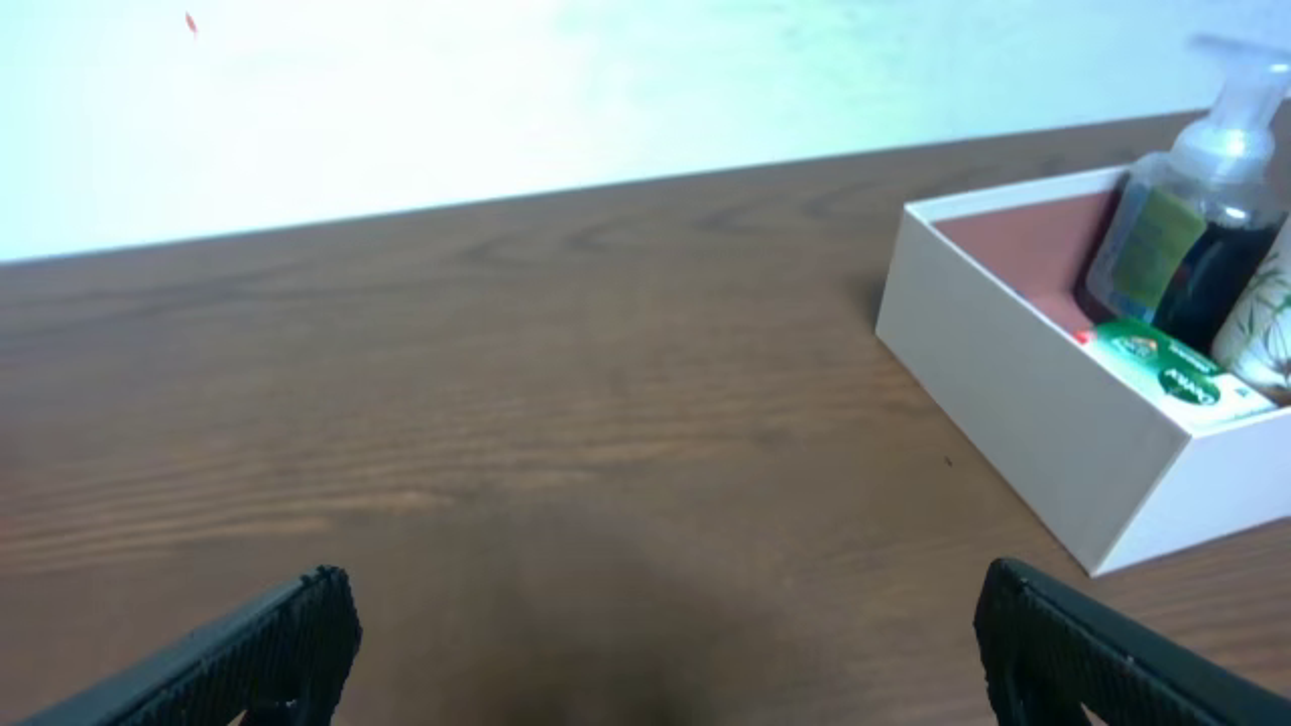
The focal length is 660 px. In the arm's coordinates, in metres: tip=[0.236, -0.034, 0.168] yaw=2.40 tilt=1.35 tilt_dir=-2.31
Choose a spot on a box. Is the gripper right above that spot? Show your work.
Box: at (1140, 485)
Going straight down, the gripper lands: below the picture
Gap right in the picture ~ 0.191 m
Gap up in the picture ~ 0.116 m
Picture right, in the arm's axes = (cos(yaw), sin(yaw)) = (cos(2.40), sin(2.40)) = (-0.737, 0.675)
Picture up, in the arm's axes = (-sin(yaw), cos(yaw)) = (-0.675, -0.737)
Move = gap right * picture right + gap up * picture up = 0.191 * (-0.737, 0.675) + 0.116 * (-0.675, -0.737) = (-0.219, 0.043) m
Goal = tip + move = (0.236, -0.034) + (-0.219, 0.043) = (0.017, 0.009) m
Length of the move = sqrt((-0.219)**2 + 0.043**2) = 0.223 m
Lined up (within 0.02 m)? 0.223 >= 0.02, so no
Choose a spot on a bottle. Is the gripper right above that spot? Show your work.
Bottle: at (1199, 218)
Going straight down, the gripper lands: below the picture
Gap right in the picture ~ 0.291 m
Gap up in the picture ~ 0.266 m
Picture right, in the arm's axes = (cos(yaw), sin(yaw)) = (cos(2.40), sin(2.40)) = (-0.737, 0.675)
Picture up, in the arm's axes = (-sin(yaw), cos(yaw)) = (-0.675, -0.737)
Move = gap right * picture right + gap up * picture up = 0.291 * (-0.737, 0.675) + 0.266 * (-0.675, -0.737) = (-0.394, 0.000) m
Goal = tip + move = (0.236, -0.034) + (-0.394, 0.000) = (-0.158, -0.034) m
Length of the move = sqrt((-0.394)**2 + 0.000**2) = 0.394 m
Lined up (within 0.02 m)? 0.394 >= 0.02, so no
